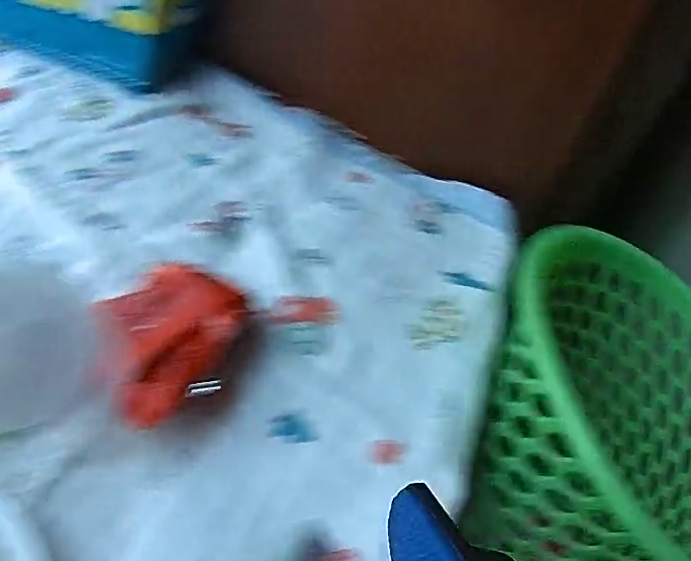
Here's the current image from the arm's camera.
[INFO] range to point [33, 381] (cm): 21.0
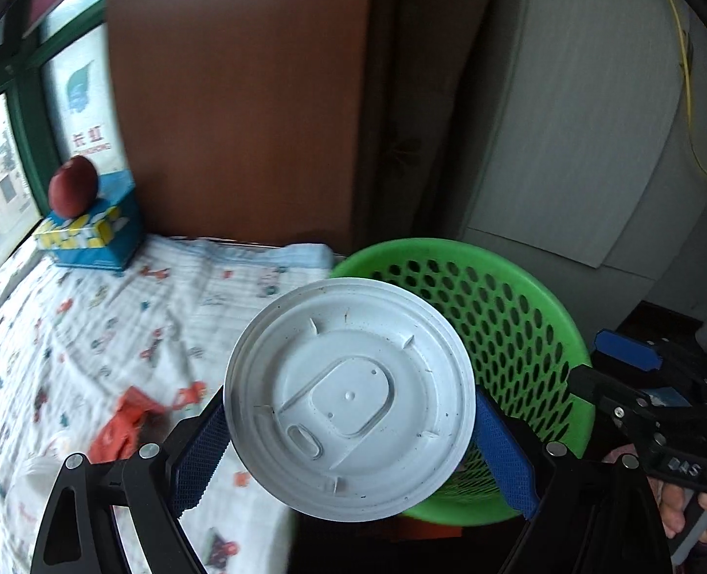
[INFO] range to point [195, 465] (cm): 6.7
